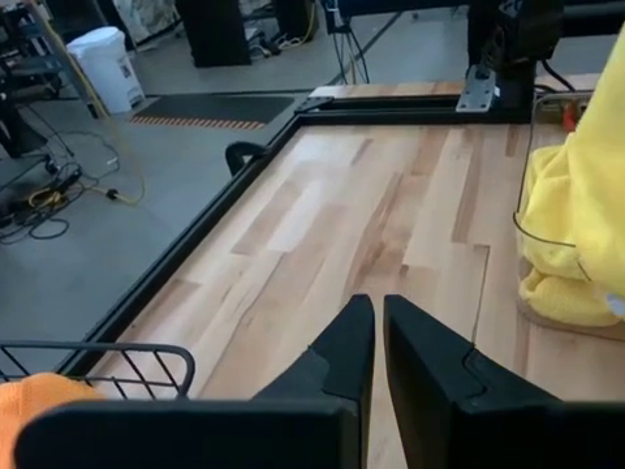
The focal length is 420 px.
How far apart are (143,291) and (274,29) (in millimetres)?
4585

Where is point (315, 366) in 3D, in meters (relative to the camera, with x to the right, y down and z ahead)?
(0.001, 0.021, 0.068)

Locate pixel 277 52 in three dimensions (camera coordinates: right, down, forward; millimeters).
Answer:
(-335, -1800, 4215)

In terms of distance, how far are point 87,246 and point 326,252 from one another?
211.4 cm

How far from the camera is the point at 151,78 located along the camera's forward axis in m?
4.395

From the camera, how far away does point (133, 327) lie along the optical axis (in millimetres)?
472

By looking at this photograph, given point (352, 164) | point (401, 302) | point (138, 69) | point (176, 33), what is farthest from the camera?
point (176, 33)

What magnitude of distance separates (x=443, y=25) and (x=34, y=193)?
346.3 cm

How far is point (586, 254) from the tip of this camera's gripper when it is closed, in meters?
0.242

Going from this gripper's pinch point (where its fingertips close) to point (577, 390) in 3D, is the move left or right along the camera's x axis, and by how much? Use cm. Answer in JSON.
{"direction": "right", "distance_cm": 18.4}

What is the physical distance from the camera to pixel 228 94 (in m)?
3.593

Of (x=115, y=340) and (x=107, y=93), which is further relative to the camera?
(x=107, y=93)

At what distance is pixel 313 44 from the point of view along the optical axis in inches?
165.71

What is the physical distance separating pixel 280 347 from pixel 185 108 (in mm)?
3472

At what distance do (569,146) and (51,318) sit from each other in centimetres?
208.3

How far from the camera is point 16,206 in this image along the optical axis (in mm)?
2717

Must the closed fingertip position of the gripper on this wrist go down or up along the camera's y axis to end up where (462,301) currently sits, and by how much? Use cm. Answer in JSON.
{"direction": "down", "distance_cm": 4.4}

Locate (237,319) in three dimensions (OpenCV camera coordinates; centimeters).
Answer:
(-7.7, 8.9, 44.6)

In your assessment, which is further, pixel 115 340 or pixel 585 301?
pixel 115 340

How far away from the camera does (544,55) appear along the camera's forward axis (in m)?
0.558

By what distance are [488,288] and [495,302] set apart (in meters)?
0.018

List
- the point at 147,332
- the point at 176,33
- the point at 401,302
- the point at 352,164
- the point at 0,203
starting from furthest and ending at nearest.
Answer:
1. the point at 176,33
2. the point at 0,203
3. the point at 352,164
4. the point at 147,332
5. the point at 401,302

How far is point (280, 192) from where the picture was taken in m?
0.620

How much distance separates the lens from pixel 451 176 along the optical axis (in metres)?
0.553

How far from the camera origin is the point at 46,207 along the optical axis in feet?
8.827

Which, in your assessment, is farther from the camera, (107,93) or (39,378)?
(107,93)

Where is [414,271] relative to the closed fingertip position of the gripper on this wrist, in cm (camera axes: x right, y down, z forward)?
(9.1, 1.9, 32.9)
